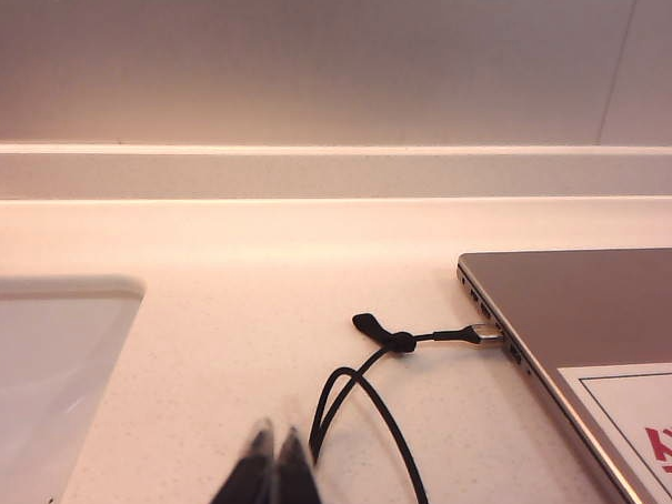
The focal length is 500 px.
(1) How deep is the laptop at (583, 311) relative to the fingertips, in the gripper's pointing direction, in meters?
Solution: 0.189 meters
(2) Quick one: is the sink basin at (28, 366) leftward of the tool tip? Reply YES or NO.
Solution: YES
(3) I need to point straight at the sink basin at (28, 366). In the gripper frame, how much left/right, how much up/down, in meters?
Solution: left by 0.161 meters; down by 0.120 meters
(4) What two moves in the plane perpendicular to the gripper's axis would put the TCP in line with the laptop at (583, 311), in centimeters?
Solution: right by 16.5 centimeters; down by 10.6 centimeters
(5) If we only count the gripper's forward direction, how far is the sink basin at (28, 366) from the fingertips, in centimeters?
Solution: 15.2 centimeters
